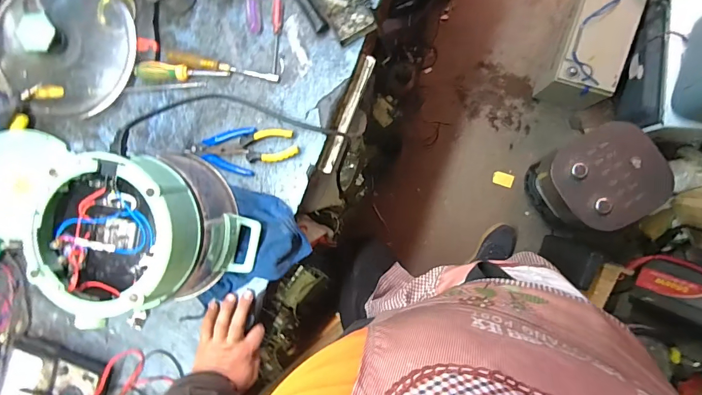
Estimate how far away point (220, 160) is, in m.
0.65
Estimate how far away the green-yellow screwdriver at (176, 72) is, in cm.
65.3
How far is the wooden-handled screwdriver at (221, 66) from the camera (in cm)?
65.1
